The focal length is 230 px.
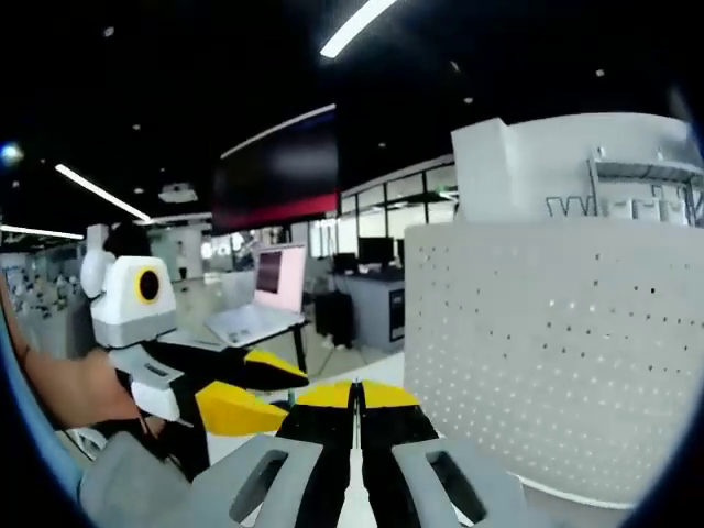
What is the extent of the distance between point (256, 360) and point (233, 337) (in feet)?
1.729

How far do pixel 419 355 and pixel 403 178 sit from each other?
4.381m

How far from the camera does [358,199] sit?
16.643ft

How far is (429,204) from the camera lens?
379.0 cm

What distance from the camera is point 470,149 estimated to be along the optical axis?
89.70 inches

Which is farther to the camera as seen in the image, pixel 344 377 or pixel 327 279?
pixel 327 279

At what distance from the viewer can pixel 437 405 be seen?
13.24 inches

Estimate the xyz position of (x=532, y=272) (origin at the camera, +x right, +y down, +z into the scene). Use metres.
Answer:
(0.195, -0.001, 0.203)

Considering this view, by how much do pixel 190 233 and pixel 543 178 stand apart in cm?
631.6

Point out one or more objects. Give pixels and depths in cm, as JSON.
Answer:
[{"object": "laptop", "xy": [259, 314], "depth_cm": 76.4}]

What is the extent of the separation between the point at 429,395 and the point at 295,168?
0.657 m

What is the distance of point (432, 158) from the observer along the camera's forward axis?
347.6cm

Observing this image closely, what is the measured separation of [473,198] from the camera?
7.788 feet

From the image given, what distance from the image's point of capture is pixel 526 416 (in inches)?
7.76

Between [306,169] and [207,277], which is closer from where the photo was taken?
[306,169]

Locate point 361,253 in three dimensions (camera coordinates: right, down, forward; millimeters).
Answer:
(68, -240, 2913)

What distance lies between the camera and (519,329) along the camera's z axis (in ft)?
0.719

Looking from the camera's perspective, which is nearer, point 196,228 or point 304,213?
point 304,213
